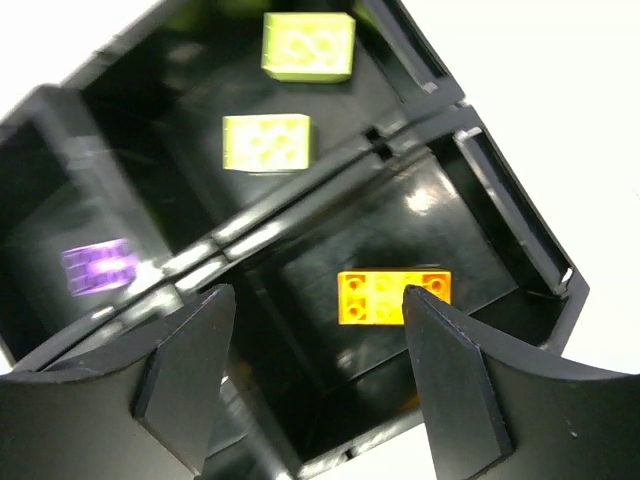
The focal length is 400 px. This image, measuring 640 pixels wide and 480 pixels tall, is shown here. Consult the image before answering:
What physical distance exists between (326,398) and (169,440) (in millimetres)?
179

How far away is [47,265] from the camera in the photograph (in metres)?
0.29

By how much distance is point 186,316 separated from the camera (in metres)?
0.11

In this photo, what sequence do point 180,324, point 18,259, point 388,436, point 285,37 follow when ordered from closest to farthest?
point 180,324 < point 388,436 < point 285,37 < point 18,259

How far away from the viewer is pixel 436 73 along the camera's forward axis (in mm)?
203

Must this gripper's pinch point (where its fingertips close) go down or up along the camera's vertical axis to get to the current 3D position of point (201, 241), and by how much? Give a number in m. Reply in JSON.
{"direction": "up", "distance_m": 0.019}

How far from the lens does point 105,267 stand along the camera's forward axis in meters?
0.26

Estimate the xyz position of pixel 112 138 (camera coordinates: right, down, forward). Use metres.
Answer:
(-0.109, -0.054, 0.210)

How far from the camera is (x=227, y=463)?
0.25 meters

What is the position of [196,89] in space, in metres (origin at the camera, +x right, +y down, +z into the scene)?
(-0.081, -0.100, 0.264)

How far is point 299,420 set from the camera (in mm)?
215

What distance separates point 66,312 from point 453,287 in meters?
0.28

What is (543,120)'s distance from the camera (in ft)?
0.79

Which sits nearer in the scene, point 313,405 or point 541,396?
point 541,396

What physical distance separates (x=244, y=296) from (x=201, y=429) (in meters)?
0.13

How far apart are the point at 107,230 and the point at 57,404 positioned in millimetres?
259

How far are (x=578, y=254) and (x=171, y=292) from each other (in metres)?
0.23

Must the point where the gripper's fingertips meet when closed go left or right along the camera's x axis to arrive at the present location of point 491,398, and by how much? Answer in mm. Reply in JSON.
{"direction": "right", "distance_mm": 32}

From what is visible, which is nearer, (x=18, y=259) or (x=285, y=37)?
(x=285, y=37)

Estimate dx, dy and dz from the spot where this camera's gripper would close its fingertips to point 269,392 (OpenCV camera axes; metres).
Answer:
(-0.025, 0.059, 0.056)

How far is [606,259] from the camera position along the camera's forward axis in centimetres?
23.4

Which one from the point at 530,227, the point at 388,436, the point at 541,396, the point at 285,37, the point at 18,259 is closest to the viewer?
the point at 541,396

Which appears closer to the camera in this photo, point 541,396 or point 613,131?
point 541,396

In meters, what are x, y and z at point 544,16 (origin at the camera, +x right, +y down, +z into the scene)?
(0.137, -0.133, 0.233)

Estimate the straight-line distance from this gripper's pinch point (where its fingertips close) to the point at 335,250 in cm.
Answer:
10.8

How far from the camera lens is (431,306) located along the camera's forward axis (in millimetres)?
115

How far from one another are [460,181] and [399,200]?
0.04m
